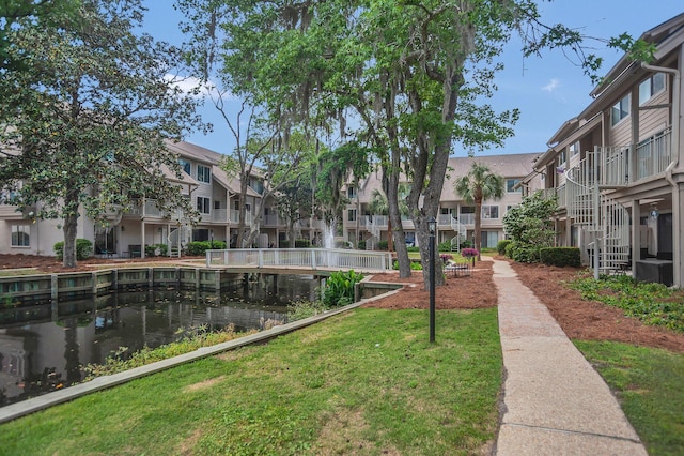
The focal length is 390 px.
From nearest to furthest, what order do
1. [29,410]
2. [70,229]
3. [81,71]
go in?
[29,410], [81,71], [70,229]

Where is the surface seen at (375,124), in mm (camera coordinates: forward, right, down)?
(14695, 1258, -3853)

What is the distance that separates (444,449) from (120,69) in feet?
67.1

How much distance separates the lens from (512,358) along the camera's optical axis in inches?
199

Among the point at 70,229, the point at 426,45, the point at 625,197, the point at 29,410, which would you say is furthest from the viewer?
the point at 70,229

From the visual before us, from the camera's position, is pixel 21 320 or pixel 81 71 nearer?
pixel 21 320

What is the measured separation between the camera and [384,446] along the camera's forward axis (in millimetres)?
3115

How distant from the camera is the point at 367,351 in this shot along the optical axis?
5.76m

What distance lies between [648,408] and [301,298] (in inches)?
613

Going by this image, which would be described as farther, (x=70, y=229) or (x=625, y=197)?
(x=70, y=229)

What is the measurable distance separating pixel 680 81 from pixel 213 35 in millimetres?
13293

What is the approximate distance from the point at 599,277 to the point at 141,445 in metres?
12.6

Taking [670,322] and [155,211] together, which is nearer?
[670,322]

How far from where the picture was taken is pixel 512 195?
3788cm

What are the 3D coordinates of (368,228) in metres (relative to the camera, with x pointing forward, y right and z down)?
(39.62, 2.64, 0.05)

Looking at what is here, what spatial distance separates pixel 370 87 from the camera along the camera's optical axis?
1197 cm

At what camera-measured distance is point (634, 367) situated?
174 inches

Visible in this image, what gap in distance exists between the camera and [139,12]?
17.9 m

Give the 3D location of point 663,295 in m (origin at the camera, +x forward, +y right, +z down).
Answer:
(8.36, 6.82, 1.44)

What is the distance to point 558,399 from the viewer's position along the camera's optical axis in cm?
374

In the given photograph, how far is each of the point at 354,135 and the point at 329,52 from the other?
4628mm

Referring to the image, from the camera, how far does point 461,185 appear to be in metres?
30.1

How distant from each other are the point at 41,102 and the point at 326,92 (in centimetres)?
1060
